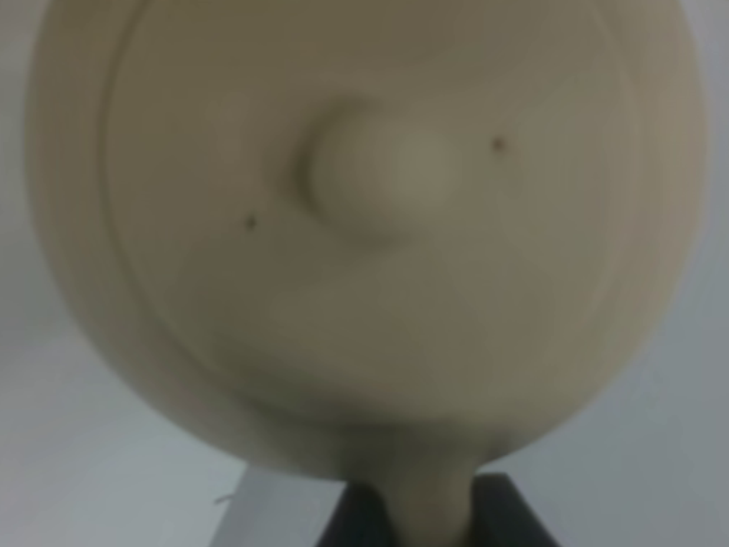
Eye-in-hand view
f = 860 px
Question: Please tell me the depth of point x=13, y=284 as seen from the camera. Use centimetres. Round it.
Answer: 16 centimetres

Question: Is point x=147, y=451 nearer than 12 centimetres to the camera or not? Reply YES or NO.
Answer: NO

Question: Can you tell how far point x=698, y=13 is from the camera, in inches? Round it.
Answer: 11 inches

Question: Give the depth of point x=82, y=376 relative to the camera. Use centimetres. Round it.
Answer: 19 centimetres

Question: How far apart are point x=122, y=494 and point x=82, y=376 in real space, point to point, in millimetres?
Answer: 53 millimetres

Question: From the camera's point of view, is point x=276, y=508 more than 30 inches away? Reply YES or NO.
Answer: NO

